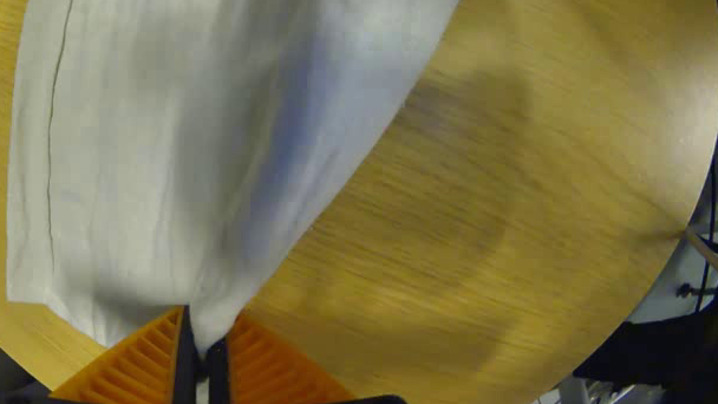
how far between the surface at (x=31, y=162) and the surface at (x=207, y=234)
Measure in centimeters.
I get 10.5 cm.
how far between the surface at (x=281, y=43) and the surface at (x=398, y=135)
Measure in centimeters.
I get 5.0 cm.
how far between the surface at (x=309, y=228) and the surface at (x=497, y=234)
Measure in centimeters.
I get 6.6 cm.
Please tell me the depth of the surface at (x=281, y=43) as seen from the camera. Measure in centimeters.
It's roughly 10.8 cm from the lens.
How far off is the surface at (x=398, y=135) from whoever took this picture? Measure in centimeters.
Approximately 11.9 cm.
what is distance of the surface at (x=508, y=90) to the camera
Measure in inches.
Depth: 4.4 in.
